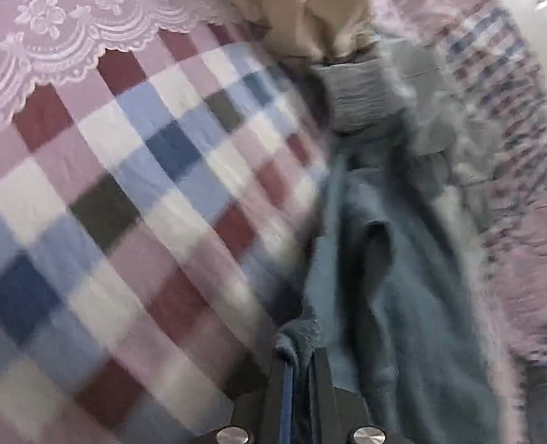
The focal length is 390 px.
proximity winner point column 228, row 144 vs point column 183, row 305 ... point column 183, row 305
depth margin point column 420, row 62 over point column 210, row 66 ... 267 millimeters
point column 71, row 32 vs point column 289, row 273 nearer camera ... point column 71, row 32
